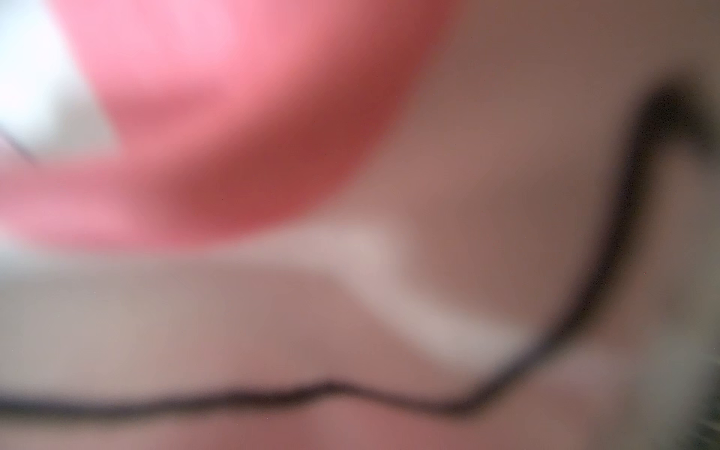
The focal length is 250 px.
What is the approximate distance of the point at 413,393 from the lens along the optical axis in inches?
3.14

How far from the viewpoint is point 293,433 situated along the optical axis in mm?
68

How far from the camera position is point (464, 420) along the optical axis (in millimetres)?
64

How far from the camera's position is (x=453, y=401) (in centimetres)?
6.0

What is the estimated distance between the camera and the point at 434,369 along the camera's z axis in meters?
0.062

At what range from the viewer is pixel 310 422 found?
0.077m

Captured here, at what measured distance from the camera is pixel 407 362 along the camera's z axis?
0.210ft

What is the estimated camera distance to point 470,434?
7.5 cm

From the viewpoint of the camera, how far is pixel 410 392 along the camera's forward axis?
0.062 m
